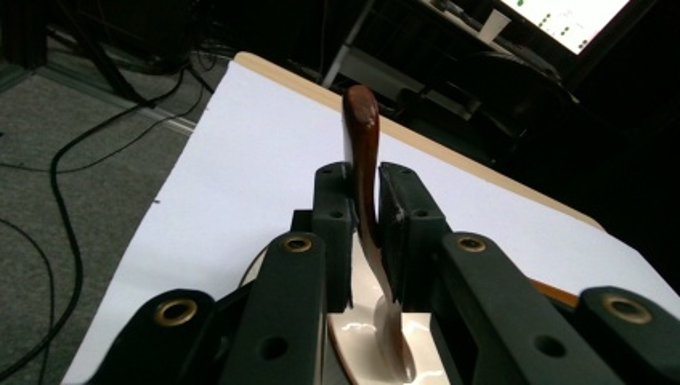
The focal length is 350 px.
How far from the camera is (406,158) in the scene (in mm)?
438

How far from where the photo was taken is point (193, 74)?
156.4cm

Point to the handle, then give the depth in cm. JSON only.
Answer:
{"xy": [363, 153], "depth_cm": 8.5}

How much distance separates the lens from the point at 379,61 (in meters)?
1.708

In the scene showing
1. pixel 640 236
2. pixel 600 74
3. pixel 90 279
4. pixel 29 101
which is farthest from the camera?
pixel 600 74

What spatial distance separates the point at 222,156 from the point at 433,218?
0.230 meters

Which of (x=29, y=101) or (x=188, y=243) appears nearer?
(x=188, y=243)

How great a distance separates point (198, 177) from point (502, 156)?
1.410m

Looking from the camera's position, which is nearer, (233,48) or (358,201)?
(358,201)

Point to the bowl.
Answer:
(364,340)

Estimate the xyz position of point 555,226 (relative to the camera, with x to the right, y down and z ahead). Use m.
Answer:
(0.330, 0.052, 0.530)

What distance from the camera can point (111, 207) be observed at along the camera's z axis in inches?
36.81

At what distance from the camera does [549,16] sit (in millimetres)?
1508

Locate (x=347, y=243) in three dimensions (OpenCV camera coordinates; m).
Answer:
(0.002, 0.012, 0.082)

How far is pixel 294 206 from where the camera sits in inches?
10.92

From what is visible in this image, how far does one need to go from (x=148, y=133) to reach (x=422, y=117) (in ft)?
3.169

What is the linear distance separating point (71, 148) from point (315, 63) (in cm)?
135.6

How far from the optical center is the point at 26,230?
79.0 cm

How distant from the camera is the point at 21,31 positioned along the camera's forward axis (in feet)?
3.455
